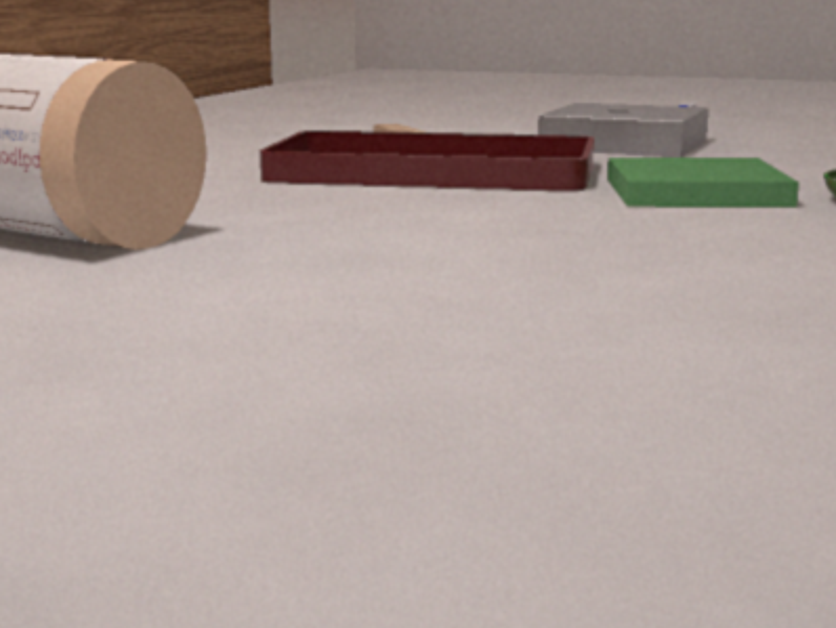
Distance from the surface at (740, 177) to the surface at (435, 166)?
12 cm.
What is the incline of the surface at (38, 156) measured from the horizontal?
85 degrees.
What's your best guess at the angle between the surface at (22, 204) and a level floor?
61 degrees.
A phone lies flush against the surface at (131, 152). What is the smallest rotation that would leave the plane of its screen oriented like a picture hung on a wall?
0 degrees.
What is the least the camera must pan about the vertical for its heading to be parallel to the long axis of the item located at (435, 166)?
80 degrees.
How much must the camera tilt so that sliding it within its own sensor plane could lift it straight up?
15 degrees.
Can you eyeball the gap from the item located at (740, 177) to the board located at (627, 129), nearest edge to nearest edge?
7 cm.
